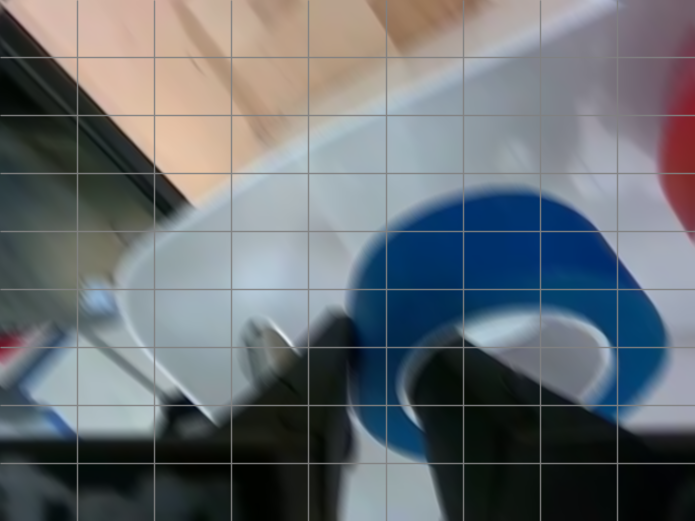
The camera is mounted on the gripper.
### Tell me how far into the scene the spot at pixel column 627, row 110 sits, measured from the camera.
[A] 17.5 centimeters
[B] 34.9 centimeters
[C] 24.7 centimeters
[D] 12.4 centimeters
D

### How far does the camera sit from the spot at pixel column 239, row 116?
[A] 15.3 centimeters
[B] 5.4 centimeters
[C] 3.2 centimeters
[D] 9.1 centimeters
A

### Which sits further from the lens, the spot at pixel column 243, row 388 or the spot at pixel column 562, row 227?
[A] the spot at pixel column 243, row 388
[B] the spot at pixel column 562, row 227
A

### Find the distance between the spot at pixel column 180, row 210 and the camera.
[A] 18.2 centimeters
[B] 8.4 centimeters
A

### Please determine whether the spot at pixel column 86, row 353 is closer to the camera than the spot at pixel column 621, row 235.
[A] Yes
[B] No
B

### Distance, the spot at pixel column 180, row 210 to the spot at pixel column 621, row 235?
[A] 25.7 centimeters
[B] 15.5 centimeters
B

